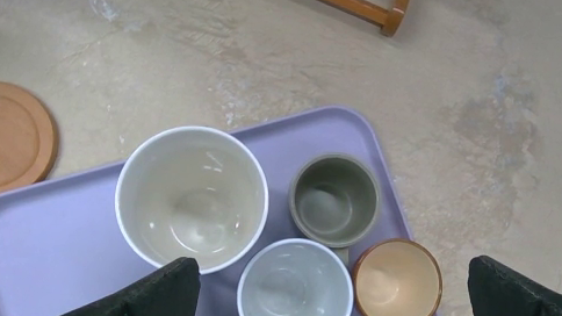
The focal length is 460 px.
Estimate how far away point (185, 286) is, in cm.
13.6
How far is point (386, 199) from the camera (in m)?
0.381
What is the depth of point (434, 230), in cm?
39.0
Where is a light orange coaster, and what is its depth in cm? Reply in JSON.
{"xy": [7, 135], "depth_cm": 32.7}
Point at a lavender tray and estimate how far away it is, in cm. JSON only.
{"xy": [45, 250], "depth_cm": 32.4}
